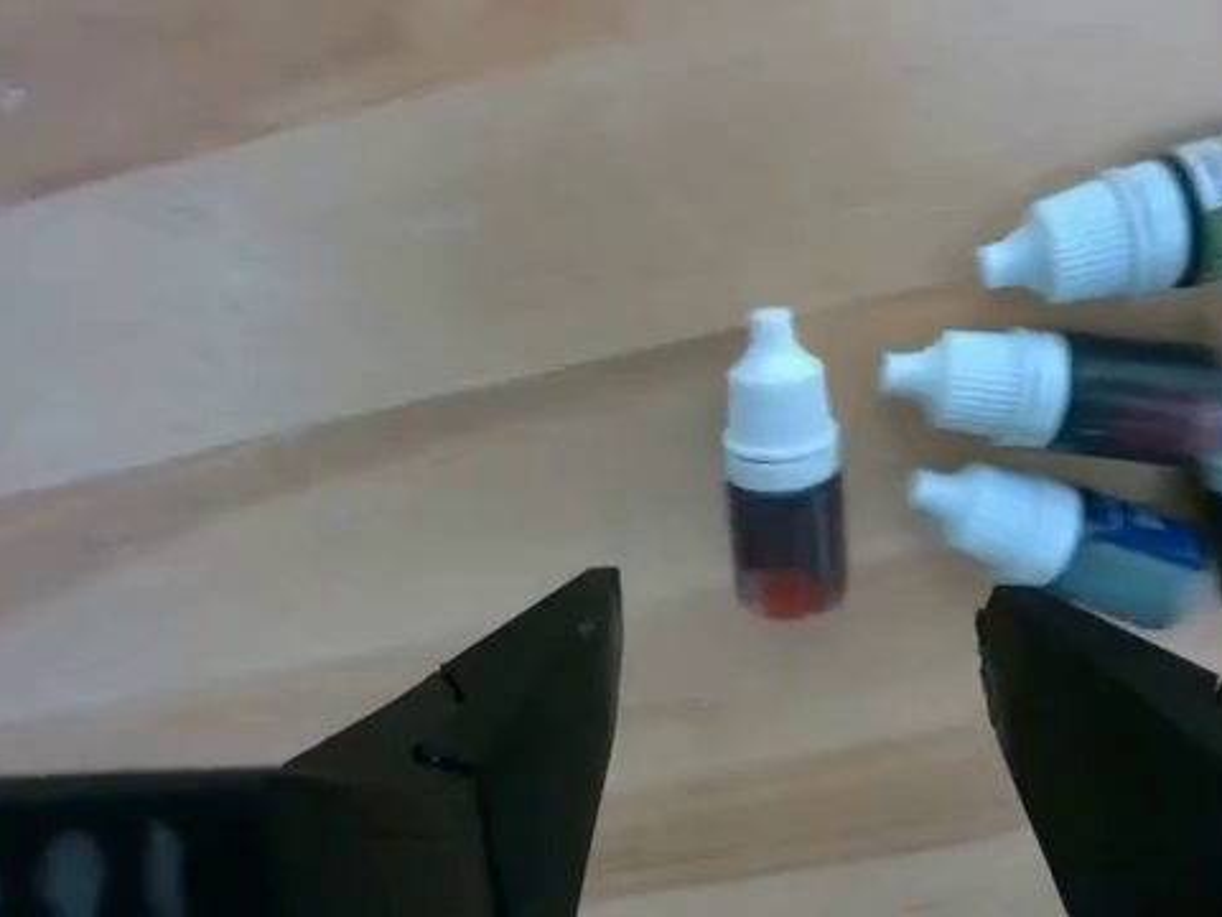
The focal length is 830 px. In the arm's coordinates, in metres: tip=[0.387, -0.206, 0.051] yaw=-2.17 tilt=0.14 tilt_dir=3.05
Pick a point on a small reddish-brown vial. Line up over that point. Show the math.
Small reddish-brown vial: at (782, 436)
Going straight down, the gripper lands at: (792, 533)
Gap right in the image ≈ -0.001 m
Gap up in the image ≈ 0.016 m
Image right, in the arm's axes = (cos(yaw), sin(yaw)) = (cos(-2.17), sin(-2.17)) = (-0.564, -0.826)
Image up, in the arm's axes = (-sin(yaw), cos(yaw)) = (0.826, -0.564)
Move = gap right × image right + gap up × image up = -0.001 × (-0.564, -0.826) + 0.016 × (0.826, -0.564) = (0.014, -0.008) m
Target = tip + move = (0.387, -0.206) + (0.014, -0.008) = (0.401, -0.214) m
Distance to move = √(0.014² + (-0.008)²) = 0.016 m
Lined up before the move (within 0.02 m)? 0.016 < 0.02, so yes
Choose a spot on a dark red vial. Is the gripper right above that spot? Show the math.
Dark red vial: at (787, 526)
Going straight down, the gripper lands at: (792, 533)
Gap right in the image ≈ -0.001 m
Gap up in the image ≈ 0.002 m
Image right, in the arm's axes = (cos(yaw), sin(yaw)) = (cos(-2.17), sin(-2.17)) = (-0.564, -0.826)
Image up, in the arm's axes = (-sin(yaw), cos(yaw)) = (0.826, -0.564)
Move = gap right × image right + gap up × image up = -0.001 × (-0.564, -0.826) + 0.002 × (0.826, -0.564) = (0.002, 0.000) m
Target = tip + move = (0.387, -0.206) + (0.002, 0.000) = (0.389, -0.206) m
Distance to move = √(0.002² + 0.000²) = 0.002 m
Lined up (within 0.02 m)? 0.002 < 0.02, so yes
